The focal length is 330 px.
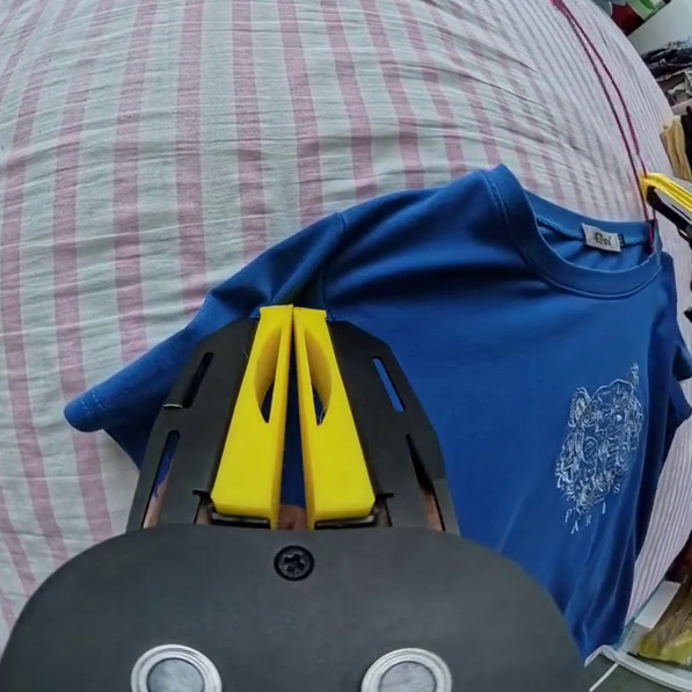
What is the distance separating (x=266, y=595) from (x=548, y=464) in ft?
1.071

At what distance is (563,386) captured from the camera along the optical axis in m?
0.290

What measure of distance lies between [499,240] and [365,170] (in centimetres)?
12.5

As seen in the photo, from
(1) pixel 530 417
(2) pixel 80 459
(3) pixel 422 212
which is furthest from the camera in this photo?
(1) pixel 530 417

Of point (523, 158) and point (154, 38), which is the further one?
point (523, 158)

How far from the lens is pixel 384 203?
216mm

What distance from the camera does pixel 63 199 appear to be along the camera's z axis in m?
0.153

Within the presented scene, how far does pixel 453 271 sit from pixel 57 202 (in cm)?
29.7

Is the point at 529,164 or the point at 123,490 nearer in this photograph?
the point at 123,490

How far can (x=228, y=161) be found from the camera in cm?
19.8

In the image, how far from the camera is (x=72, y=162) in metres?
0.152

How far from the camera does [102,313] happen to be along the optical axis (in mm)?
171

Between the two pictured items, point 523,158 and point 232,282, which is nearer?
point 232,282

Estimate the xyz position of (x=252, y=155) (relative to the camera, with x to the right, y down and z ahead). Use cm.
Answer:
(-6.4, -13.7, 20.4)

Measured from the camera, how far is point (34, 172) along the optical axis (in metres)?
0.140

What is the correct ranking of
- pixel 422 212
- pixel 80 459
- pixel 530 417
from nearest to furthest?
pixel 80 459 < pixel 422 212 < pixel 530 417

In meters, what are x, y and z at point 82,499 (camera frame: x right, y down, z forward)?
(-0.173, 0.113, 0.164)

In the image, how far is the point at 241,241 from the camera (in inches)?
8.05

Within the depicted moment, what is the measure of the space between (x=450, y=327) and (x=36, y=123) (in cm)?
36.6

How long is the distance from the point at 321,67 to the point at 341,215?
0.155 meters

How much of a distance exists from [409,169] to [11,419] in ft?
1.190

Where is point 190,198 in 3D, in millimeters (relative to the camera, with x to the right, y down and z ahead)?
(-104, -100, 190)

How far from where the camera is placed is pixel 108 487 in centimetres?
17.0
